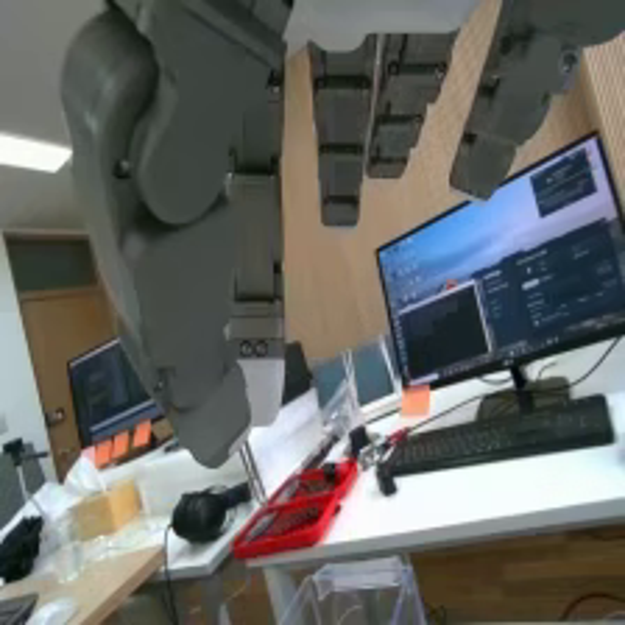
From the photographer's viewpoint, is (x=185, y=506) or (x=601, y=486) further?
(x=185, y=506)

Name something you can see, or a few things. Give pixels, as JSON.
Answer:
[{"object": "paper clip", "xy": [252, 472]}, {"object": "clear container", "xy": [355, 592]}]

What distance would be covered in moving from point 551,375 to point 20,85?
3.754 metres

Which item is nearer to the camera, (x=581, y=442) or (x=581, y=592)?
(x=581, y=442)

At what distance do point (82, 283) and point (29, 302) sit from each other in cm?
54.8

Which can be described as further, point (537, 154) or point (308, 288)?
point (308, 288)

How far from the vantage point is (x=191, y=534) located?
874mm

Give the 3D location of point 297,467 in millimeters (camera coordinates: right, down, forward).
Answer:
(-60, 360, 1170)

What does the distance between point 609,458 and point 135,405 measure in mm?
1545

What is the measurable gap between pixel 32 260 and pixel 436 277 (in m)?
4.512

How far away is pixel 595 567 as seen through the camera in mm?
1416

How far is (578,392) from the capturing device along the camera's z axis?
81.7 cm

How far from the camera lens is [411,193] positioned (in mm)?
2539

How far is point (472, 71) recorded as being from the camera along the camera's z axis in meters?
2.305

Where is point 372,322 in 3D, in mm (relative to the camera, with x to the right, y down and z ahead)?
(394, 58, 2702)

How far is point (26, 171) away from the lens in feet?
11.648

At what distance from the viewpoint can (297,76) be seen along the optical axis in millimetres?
2874

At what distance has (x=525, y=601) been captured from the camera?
141.1cm
